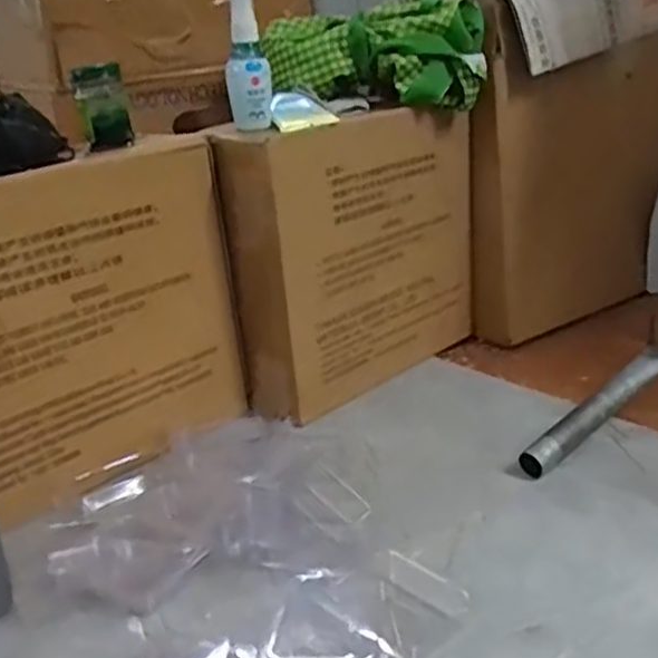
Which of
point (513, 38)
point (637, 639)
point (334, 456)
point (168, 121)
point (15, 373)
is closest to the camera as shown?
point (637, 639)

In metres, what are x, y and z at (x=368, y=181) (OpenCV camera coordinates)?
(0.038, -0.142, 0.766)

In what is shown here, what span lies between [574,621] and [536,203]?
55.4 centimetres

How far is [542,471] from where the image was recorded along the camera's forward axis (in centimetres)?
65.1

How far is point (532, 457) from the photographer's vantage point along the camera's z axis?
64.9 cm

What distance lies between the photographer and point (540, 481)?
65.1 centimetres

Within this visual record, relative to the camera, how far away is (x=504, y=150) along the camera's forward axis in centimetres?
85.5

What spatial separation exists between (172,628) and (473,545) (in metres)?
0.217

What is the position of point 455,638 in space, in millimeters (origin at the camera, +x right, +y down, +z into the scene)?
(77, 189, 490)

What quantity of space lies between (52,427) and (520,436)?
0.407 metres

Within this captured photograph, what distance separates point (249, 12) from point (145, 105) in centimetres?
24.8

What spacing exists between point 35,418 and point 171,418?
0.417ft

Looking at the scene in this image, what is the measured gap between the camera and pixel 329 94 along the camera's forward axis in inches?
32.35

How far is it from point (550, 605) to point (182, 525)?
0.835 feet

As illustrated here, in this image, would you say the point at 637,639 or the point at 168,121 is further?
the point at 168,121

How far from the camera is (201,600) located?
0.550m

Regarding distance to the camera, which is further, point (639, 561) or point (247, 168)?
point (247, 168)

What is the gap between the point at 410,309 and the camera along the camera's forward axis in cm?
86.1

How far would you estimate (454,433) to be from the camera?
0.740 m

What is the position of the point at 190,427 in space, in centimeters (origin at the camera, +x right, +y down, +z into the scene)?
(-13.0, 9.2, 75.0)

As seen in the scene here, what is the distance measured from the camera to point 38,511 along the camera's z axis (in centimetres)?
66.4

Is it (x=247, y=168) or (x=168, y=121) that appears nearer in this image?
(x=247, y=168)

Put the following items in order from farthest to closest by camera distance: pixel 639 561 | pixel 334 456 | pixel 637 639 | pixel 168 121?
pixel 168 121 → pixel 334 456 → pixel 639 561 → pixel 637 639
